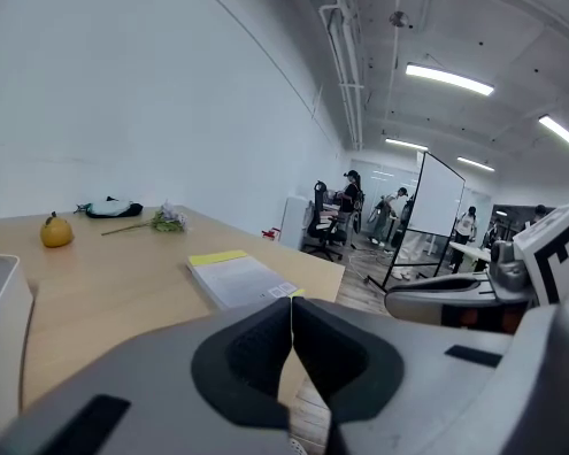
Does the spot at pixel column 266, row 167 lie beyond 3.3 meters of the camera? No
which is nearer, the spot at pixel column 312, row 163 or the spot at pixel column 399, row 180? The spot at pixel column 312, row 163
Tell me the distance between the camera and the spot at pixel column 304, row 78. 1.80 meters
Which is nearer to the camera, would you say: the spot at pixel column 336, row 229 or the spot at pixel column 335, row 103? The spot at pixel column 336, row 229
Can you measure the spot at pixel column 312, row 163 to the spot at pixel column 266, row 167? 1.44 meters
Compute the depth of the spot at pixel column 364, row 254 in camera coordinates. 3.23 meters
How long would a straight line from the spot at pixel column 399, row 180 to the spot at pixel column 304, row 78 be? 4.14 meters
